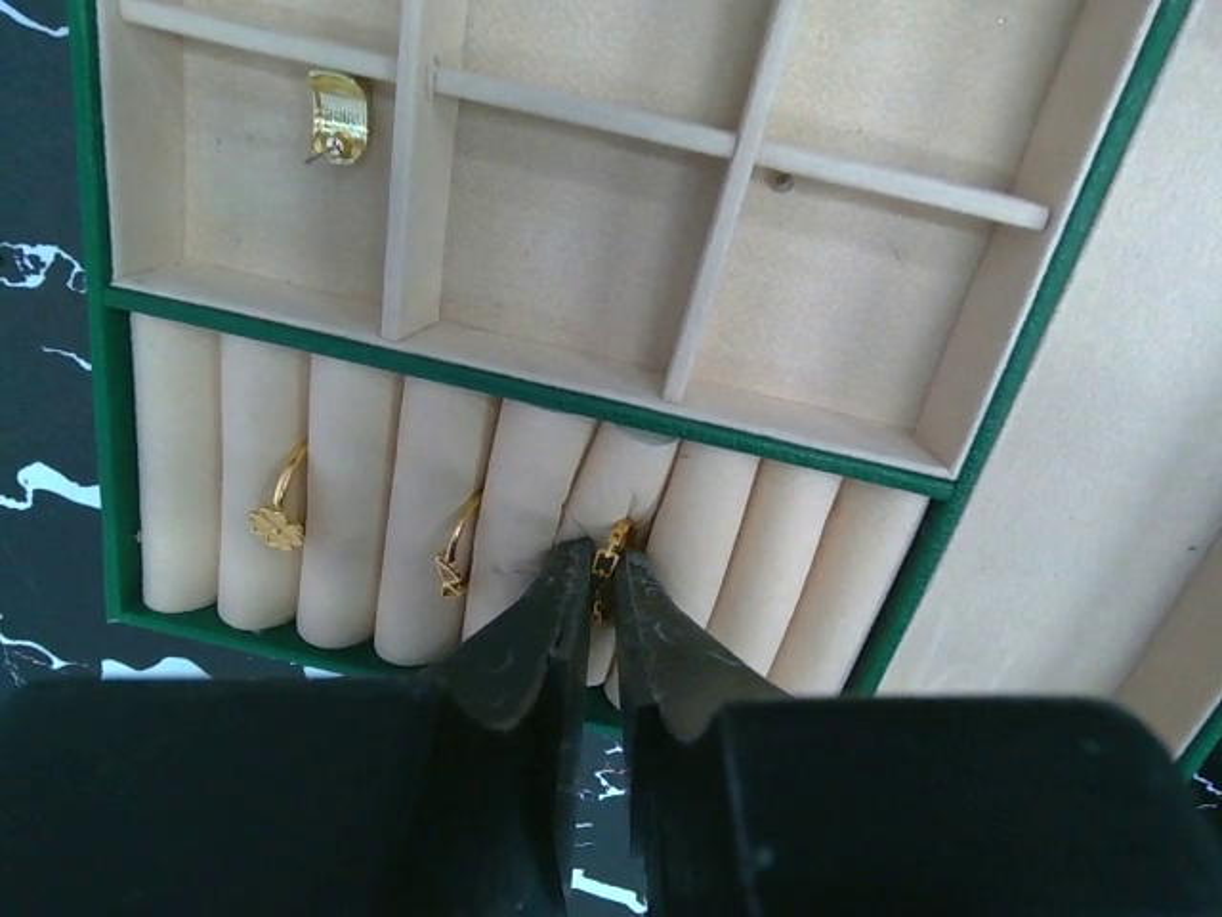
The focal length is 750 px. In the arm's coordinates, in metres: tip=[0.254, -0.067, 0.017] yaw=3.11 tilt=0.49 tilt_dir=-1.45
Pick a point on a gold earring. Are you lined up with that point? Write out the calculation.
Gold earring: at (273, 526)
Spot straight below the gripper: (604, 561)
Offset right in the picture ≈ -0.059 m
Offset up in the picture ≈ 0.012 m
Picture right, in the arm's axes = (cos(yaw), sin(yaw)) = (cos(3.11), sin(3.11)) = (-1.000, 0.032)
Picture up, in the arm's axes = (-sin(yaw), cos(yaw)) = (-0.032, -1.000)
Move = offset right · picture right + offset up · picture up = -0.059 · (-1.000, 0.032) + 0.012 · (-0.032, -1.000) = (0.059, -0.014) m
Goal = tip + move = (0.254, -0.067) + (0.059, -0.014) = (0.313, -0.081) m
Length of the move = √(0.059² + (-0.014)²) = 0.061 m
Lined up (within 0.02 m)? 0.061 ≥ 0.02, so no
